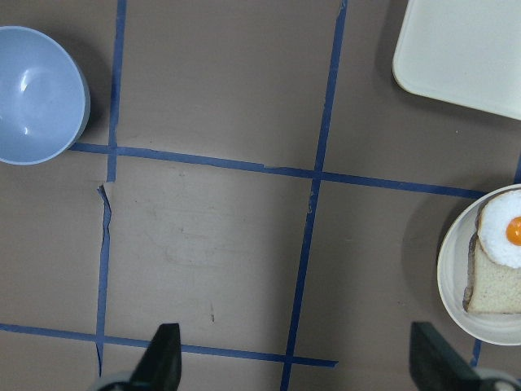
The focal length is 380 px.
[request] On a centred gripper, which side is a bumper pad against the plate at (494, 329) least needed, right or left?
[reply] left
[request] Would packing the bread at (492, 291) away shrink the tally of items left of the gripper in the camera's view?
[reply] no
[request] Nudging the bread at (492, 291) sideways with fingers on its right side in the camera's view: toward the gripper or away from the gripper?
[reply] toward the gripper
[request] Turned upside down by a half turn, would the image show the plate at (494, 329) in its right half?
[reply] no
